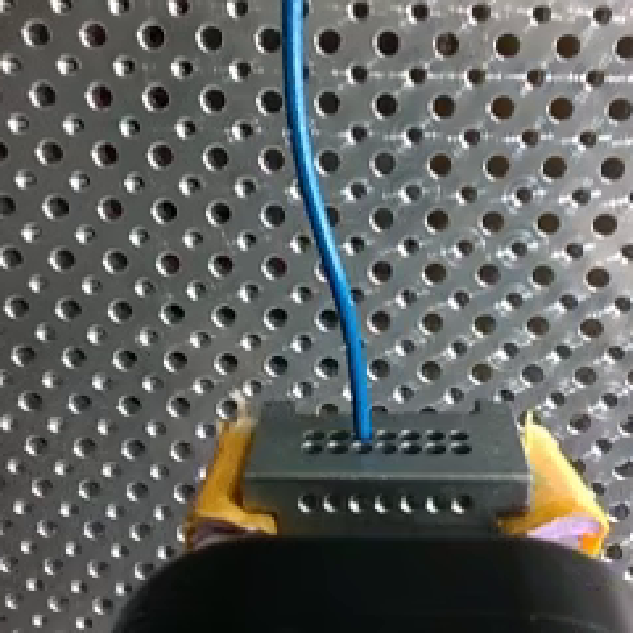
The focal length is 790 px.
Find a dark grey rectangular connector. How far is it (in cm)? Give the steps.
Location: (436, 478)
Opposite edges: (246, 469), (528, 469)
Apparent size = 528 − 246 = 282 px
Physical size ≈ 4.1 cm
Distance = focal length × physical size / apparent size = 790 × 4.1 / 282 = 11.5 cm
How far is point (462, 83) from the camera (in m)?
0.27
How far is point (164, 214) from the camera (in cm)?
29.7
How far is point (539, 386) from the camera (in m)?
0.31
